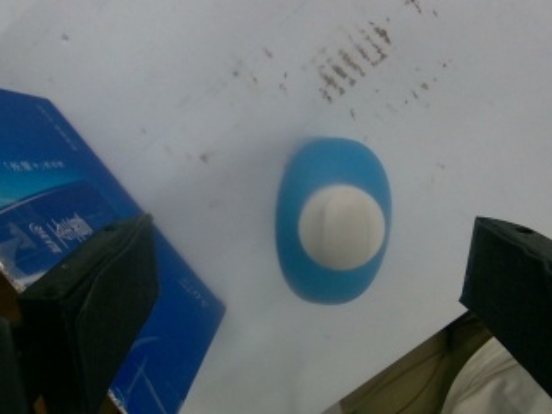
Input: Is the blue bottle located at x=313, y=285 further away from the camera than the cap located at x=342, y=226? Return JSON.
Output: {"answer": true}
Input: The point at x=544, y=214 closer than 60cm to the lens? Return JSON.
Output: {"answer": true}
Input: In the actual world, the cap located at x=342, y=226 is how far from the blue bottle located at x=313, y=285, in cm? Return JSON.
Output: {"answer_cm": 4.3}
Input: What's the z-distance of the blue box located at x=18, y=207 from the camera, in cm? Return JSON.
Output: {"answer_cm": 20.5}
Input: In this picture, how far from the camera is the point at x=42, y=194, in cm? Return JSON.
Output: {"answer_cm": 23.2}
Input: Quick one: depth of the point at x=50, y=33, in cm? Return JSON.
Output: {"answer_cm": 31.7}
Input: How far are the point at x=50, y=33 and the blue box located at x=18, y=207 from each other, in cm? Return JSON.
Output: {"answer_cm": 19.3}
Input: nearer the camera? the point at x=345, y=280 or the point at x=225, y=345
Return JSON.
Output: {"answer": "point at x=345, y=280"}
